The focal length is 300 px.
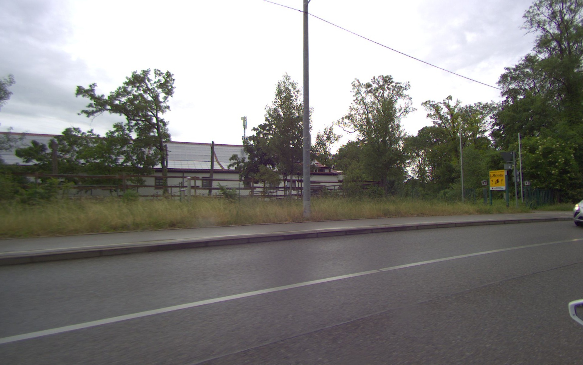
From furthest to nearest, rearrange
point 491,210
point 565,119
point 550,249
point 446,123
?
point 446,123 > point 565,119 > point 491,210 > point 550,249

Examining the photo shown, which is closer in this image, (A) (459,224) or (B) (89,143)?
(A) (459,224)

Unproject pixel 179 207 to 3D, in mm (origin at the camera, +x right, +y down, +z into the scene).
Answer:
(-4196, 806, 10981)

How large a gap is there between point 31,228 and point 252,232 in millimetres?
5726

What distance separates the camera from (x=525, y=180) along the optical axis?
23818 millimetres

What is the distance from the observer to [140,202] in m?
11.6

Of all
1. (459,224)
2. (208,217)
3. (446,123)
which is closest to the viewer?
(208,217)

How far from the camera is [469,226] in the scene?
10.6 meters

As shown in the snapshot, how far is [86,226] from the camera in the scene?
843 centimetres

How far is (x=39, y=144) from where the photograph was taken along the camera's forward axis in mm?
33776

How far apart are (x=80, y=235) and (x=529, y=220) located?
16.1 metres

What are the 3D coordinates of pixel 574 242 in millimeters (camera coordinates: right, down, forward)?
(7564, 1498, 8044)

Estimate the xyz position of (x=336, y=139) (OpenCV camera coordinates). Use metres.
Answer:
(2.69, -2.73, 18.90)

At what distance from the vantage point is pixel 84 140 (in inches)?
1489

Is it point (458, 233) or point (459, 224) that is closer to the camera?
point (458, 233)

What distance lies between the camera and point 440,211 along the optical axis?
50.5 ft

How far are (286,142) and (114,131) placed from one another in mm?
31612

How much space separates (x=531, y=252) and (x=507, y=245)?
0.68 metres

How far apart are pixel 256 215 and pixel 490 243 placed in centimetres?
732

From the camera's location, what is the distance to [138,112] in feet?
124

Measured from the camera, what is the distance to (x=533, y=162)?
990 inches

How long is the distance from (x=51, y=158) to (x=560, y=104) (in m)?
54.8
